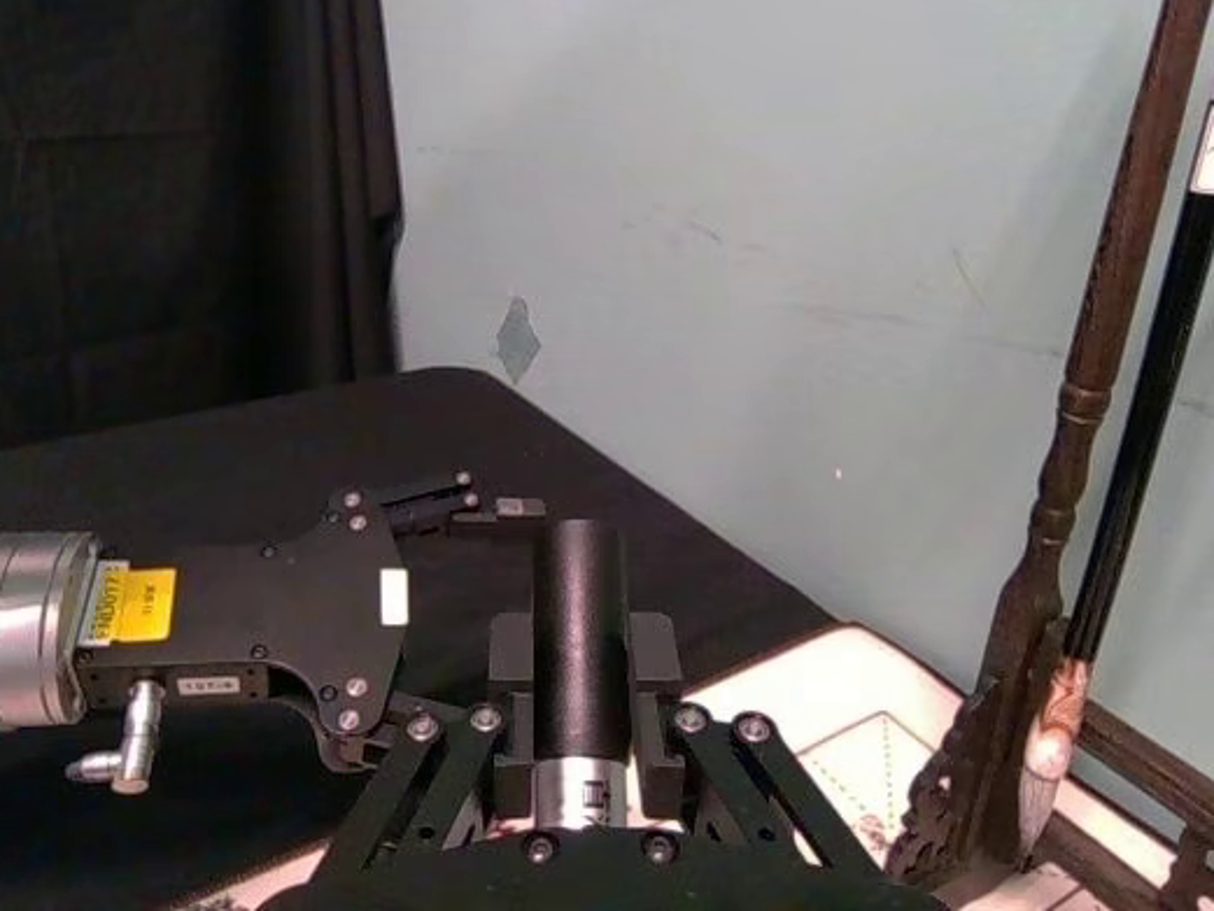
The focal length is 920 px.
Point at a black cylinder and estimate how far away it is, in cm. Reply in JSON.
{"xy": [581, 613], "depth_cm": 16.1}
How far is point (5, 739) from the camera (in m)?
0.400
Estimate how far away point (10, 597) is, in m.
0.254
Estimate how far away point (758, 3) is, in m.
0.471
